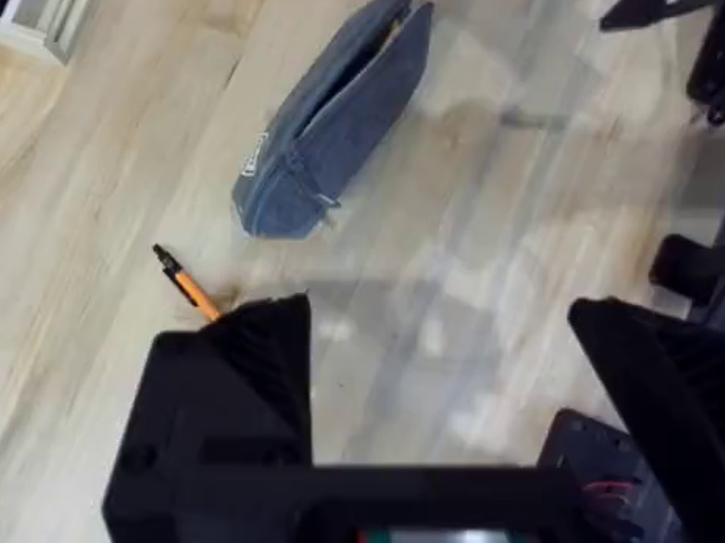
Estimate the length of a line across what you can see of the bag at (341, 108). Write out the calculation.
True size ≈ 22.0 cm
Opposite edges: (253, 234), (410, 11)
Size in the image = √((410 - 253)² + (234 - 11)²) = 273 px
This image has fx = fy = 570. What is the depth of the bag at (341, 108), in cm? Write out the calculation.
Depth = focal length · true size / size in the image = 570 · 22.0 / 273 = 45.9 cm
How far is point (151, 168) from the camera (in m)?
0.511
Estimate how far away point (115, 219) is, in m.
0.507
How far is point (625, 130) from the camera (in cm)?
50.4
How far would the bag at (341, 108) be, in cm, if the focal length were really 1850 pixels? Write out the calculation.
Depth = focal length · true size / size in the image = 1850 · 22.0 / 273 = 149.1 cm
